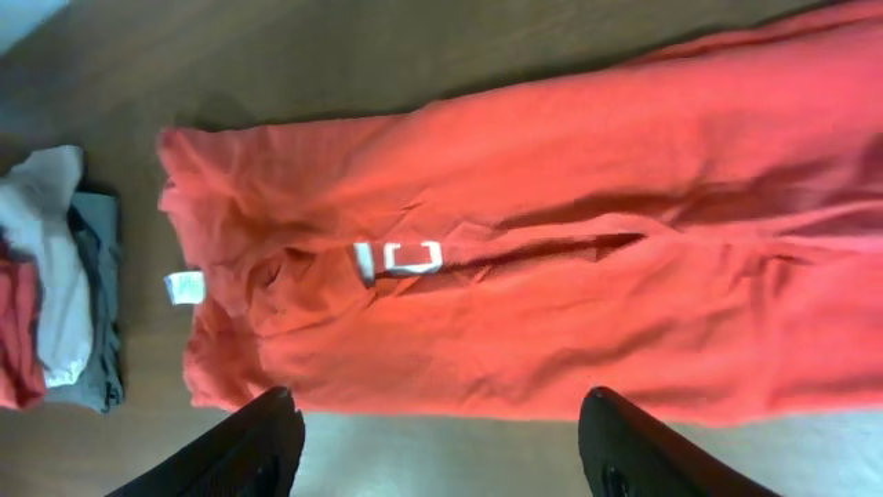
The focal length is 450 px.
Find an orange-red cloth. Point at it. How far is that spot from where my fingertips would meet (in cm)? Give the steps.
Where the fingertips would meet: at (436, 411), depth ≈ 9.5 cm
Orange-red cloth: at (645, 195), depth ≈ 27.7 cm
Ahead = object depth − fingertip depth = 27.7 − 9.5 = 18.2 cm
Right of the fingertips ≈ 12.9 cm
Down from the fingertips ≈ -6.7 cm
Distance = √(ahead² + right² + down²) = √(18.2² + 12.9² + (-6.7)²) = 23.3 cm
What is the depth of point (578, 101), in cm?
29.1
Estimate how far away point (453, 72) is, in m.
0.333
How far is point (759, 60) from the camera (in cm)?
24.7
